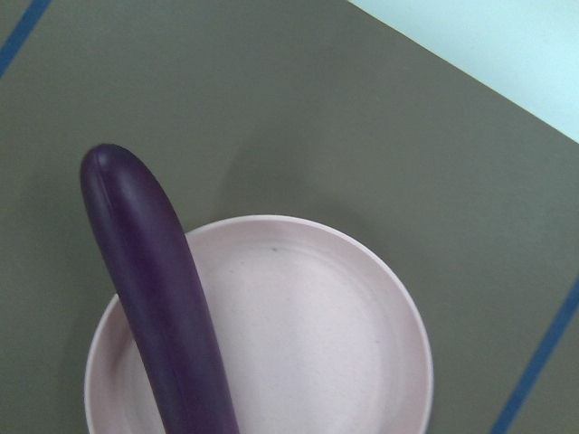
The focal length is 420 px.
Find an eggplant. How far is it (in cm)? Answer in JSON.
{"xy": [137, 230], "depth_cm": 20.0}
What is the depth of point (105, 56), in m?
0.267
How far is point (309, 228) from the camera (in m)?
0.246
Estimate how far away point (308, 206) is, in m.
0.270
